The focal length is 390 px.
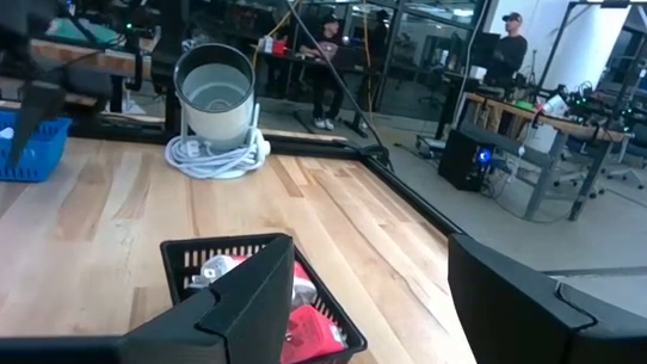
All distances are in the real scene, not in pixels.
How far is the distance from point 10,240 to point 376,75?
3.86 meters

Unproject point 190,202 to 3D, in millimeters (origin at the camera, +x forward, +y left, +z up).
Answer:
(523, 176, -27)

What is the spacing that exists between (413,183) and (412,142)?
1.35 m

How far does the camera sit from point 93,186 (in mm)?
512

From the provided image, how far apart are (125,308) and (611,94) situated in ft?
13.19

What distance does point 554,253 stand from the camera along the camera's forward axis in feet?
8.04

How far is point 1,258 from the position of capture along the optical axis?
0.35 metres

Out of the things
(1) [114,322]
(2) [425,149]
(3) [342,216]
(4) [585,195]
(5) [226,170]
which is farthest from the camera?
(2) [425,149]

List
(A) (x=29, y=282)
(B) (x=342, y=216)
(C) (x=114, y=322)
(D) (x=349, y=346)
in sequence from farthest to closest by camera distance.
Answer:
(B) (x=342, y=216), (A) (x=29, y=282), (C) (x=114, y=322), (D) (x=349, y=346)

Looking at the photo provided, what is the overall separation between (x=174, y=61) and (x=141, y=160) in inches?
6.64

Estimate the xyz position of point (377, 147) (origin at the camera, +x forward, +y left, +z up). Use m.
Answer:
(0.872, -0.123, 0.077)

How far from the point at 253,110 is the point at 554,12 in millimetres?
3918

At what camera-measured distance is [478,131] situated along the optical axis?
332.4 centimetres

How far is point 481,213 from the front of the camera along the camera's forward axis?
2872 mm

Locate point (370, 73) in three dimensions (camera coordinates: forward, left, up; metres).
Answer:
(3.933, -0.481, 1.095)

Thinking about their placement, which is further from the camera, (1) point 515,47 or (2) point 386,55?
(2) point 386,55

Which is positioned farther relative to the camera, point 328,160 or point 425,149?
point 425,149

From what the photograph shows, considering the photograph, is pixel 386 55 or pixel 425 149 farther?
pixel 425 149

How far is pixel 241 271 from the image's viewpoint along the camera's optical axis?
0.271 ft

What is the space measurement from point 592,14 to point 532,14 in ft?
1.59

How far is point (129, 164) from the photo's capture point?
60.4 cm

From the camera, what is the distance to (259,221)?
508 millimetres

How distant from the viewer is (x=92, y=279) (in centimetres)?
34.7
